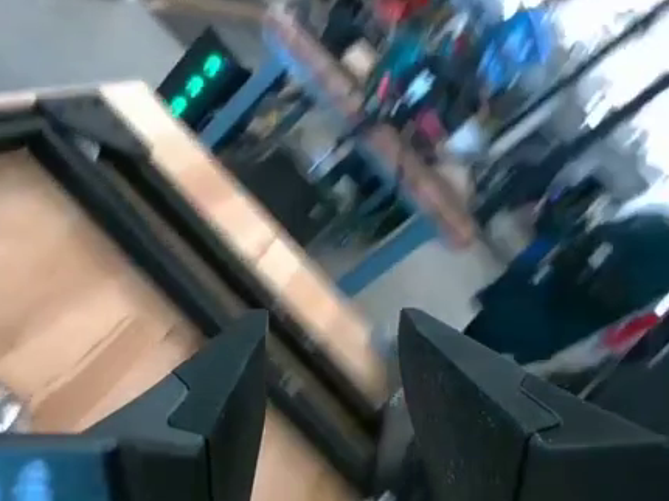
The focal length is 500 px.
(1) Can you tell how much farther the camera is from the point at (95,3) than from the point at (517,424)? Measure in feet. Answer in a sentence.
Solution: From the camera, the point at (95,3) is more distant than the point at (517,424) by 7.7 ft.
(2) From the camera's point of view, is the point at (517,47) or the point at (201,14) farther away? Answer in a sentence.
Solution: Of the pair the point at (201,14) and the point at (517,47), the one farther out is the point at (201,14).
(3) Quick one: depth of the point at (440,149)? Measure in feet. Answer in a sentence.
Solution: The distance between the lens and the point at (440,149) is 5.3 ft.
